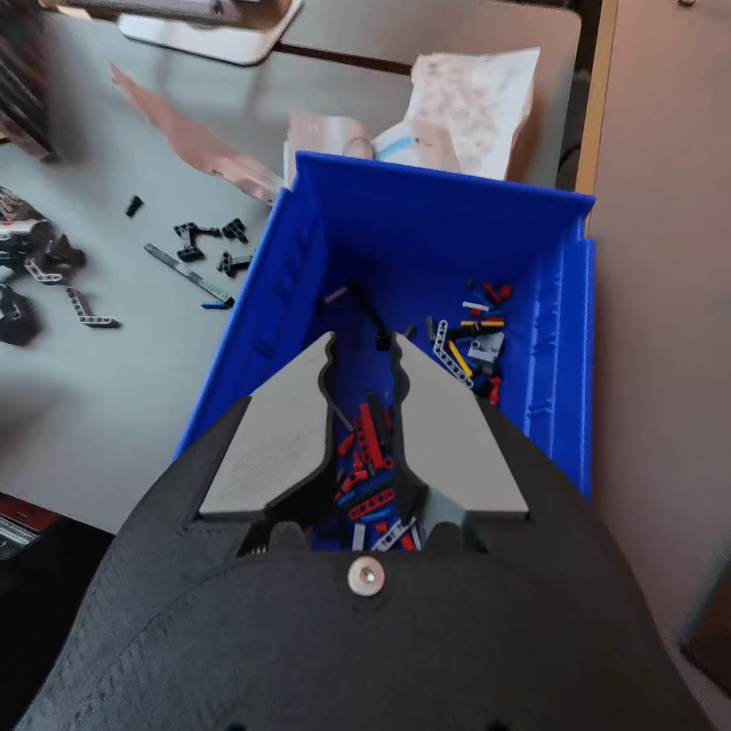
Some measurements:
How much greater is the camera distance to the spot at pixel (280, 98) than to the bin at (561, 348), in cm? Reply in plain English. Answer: 18.9 cm farther.
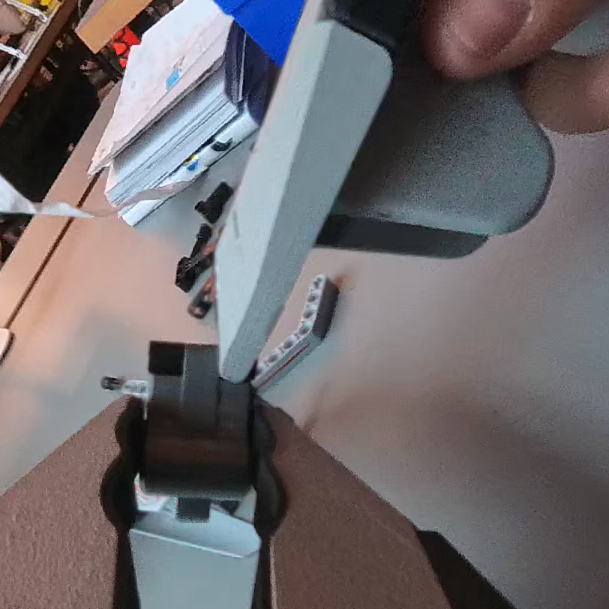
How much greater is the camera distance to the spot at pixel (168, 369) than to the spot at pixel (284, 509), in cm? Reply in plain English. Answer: 4.0 cm farther.
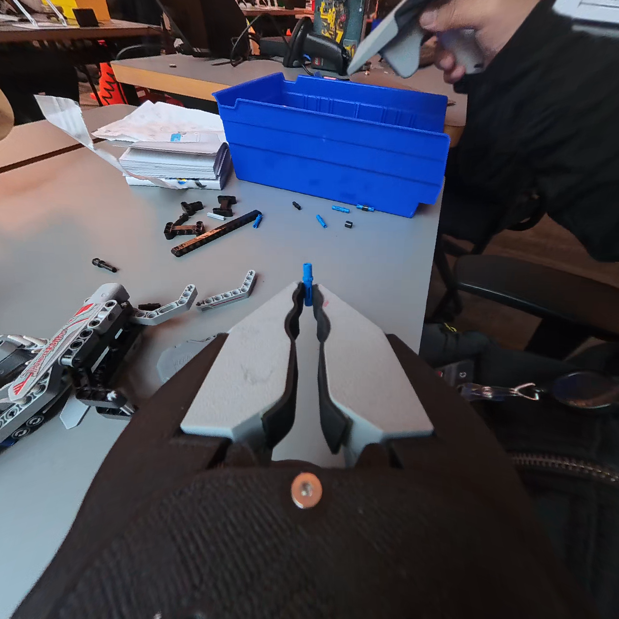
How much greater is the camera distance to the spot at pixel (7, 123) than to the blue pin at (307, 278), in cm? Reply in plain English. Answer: 17.2 cm farther.
